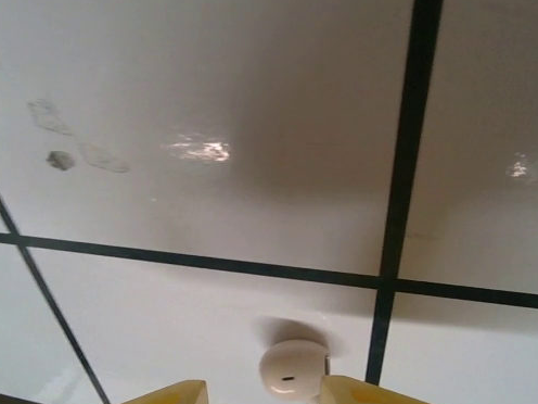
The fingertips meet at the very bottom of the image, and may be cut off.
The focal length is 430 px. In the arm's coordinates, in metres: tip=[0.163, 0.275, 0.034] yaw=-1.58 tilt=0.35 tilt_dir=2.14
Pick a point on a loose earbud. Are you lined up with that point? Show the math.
Loose earbud: pixel (292, 368)
Going straight down, the gripper lands at: (288, 321)
Gap right in the picture ~ 0.003 m
Gap up in the picture ~ -0.007 m
Picture right, in the arm's axes = (cos(yaw), sin(yaw)) = (cos(-1.58), sin(-1.58)) = (-0.009, -1.000)
Picture up, in the arm's axes = (-sin(yaw), cos(yaw)) = (1.000, -0.009)
Move = gap right * picture right + gap up * picture up = 0.003 * (-0.009, -1.000) + (-0.007) * (1.000, -0.009) = (-0.007, -0.003) m
Target = tip + move = (0.163, 0.275) + (-0.007, -0.003) = (0.156, 0.272) m
Length of the move = sqrt((-0.007)**2 + (-0.003)**2) = 0.008 m
Lined up (within 0.02 m)? 0.008 < 0.02, so yes
